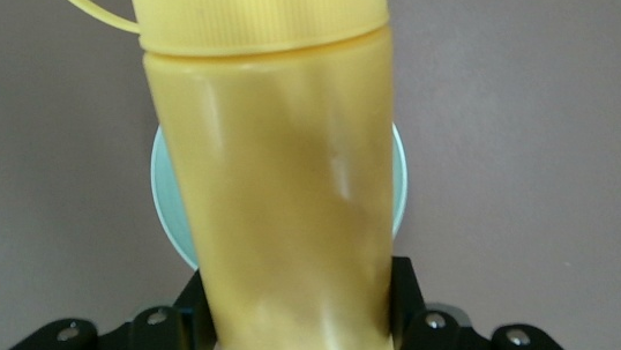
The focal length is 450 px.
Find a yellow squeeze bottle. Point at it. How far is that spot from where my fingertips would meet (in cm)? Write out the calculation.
Where the fingertips would meet: pixel (311, 279), depth ≈ 16.4 cm
Yellow squeeze bottle: pixel (262, 16), depth ≈ 7.3 cm
Forward = object depth − fingertip depth = 7.3 − 16.4 = -9.1 cm
Right of the fingertips ≈ -0.2 cm
Down from the fingertips ≈ -7.6 cm
Straight-line distance = √(forward² + right² + down²) = √((-9.1)² + (-0.2)² + (-7.6)²) = 11.9 cm
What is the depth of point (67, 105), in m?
0.380
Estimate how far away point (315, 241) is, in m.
0.090
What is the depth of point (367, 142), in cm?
8.8
